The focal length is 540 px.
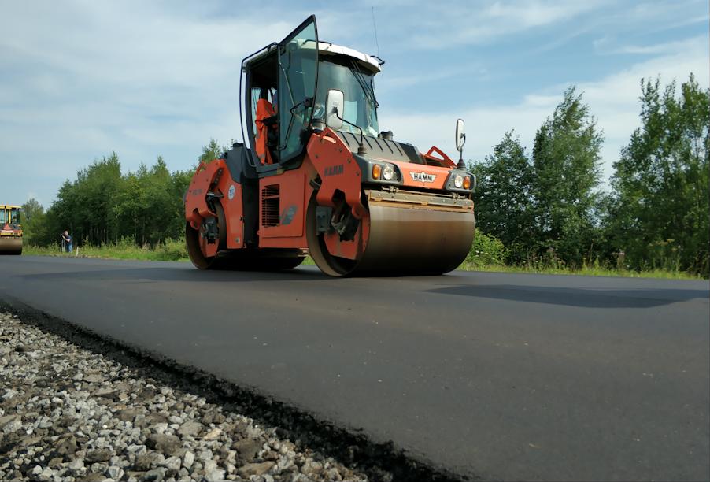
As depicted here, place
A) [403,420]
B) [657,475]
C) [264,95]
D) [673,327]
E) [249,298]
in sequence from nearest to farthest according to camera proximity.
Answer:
[657,475]
[403,420]
[673,327]
[249,298]
[264,95]

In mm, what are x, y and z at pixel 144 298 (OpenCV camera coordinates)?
(-1888, 512, 4883)

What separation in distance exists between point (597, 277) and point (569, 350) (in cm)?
480

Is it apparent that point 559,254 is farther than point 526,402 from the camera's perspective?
Yes

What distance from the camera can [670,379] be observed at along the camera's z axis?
6.93 feet

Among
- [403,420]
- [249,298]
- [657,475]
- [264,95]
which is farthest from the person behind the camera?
[264,95]

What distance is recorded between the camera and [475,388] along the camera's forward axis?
2014 millimetres

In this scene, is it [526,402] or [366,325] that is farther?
[366,325]

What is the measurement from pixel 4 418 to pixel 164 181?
55.0 metres

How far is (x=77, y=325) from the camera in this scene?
3.64 metres

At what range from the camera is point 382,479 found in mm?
1380

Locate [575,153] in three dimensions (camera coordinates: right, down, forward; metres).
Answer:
(12.53, -5.00, 31.02)

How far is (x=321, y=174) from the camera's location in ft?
21.6

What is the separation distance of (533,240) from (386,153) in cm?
2476

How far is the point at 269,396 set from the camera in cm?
201

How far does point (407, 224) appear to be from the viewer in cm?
616

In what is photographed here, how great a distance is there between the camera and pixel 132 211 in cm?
5147

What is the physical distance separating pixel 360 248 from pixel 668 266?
845 centimetres

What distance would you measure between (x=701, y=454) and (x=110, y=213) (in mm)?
59071

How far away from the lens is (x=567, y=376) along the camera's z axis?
215 centimetres

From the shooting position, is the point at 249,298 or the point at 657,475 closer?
the point at 657,475

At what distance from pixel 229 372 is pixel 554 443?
1.38 metres

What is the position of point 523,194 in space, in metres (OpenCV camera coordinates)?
(9.93, -2.72, 32.19)
